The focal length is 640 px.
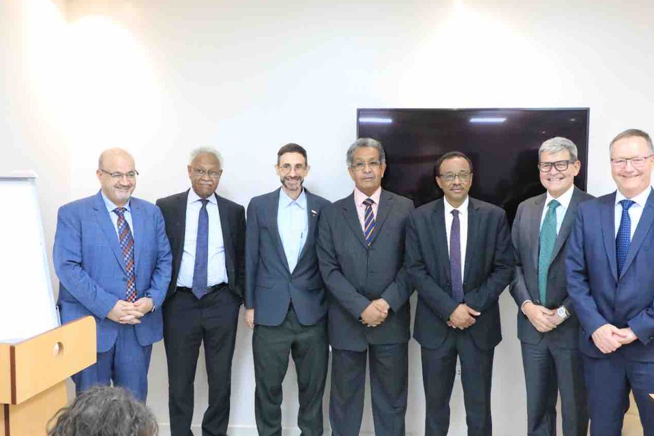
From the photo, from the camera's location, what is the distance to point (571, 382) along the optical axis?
3.22 metres

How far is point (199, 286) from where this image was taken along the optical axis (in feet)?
11.9

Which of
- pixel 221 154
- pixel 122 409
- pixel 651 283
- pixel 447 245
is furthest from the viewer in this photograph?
pixel 221 154

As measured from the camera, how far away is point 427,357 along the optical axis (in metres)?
3.44

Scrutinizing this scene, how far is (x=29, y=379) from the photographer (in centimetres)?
203

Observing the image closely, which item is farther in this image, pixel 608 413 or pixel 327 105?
pixel 327 105

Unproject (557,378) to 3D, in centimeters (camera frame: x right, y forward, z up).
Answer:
(123, 335, -86)

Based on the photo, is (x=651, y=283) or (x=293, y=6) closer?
(x=651, y=283)

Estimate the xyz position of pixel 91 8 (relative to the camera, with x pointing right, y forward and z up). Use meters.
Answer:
(-1.56, 4.29, 1.39)

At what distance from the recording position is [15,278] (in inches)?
103

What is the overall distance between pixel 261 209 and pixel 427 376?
133 cm

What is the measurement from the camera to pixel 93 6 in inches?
169

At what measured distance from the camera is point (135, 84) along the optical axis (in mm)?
4283

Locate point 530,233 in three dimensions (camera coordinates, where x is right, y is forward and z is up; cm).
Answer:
(109, 337, -8)

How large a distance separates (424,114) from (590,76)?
1052 mm

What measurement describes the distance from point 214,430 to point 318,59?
2.40m

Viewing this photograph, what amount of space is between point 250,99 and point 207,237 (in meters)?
1.02

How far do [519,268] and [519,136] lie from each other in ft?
2.79

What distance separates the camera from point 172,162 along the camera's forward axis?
426 cm

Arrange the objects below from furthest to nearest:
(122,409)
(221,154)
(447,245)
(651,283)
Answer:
1. (221,154)
2. (447,245)
3. (651,283)
4. (122,409)

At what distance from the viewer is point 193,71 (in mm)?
4221

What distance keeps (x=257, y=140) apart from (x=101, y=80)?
114 centimetres

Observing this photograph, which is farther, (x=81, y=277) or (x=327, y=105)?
(x=327, y=105)
